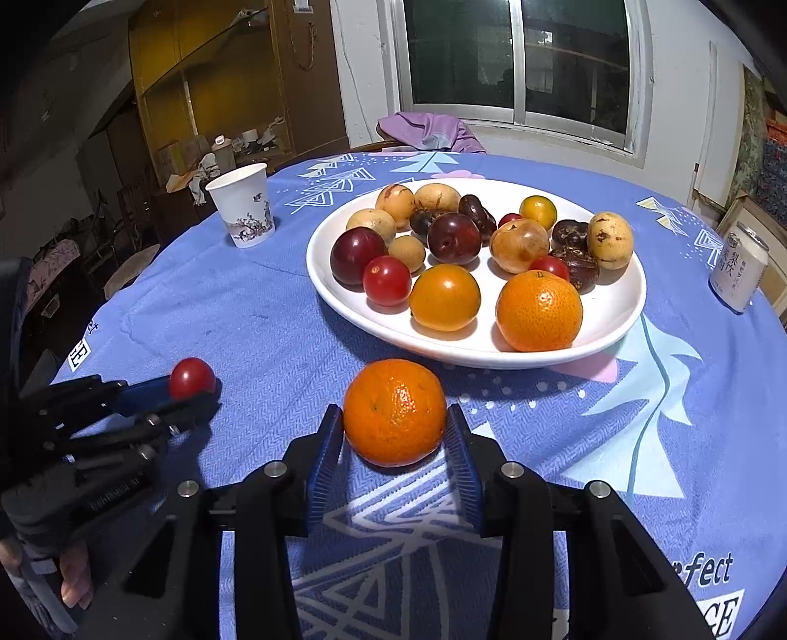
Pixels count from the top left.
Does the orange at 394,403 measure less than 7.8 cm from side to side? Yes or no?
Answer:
yes
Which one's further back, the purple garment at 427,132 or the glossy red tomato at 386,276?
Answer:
purple garment
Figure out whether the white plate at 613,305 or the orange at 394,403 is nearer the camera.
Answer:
orange
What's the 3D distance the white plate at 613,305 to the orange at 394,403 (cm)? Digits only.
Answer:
16.6
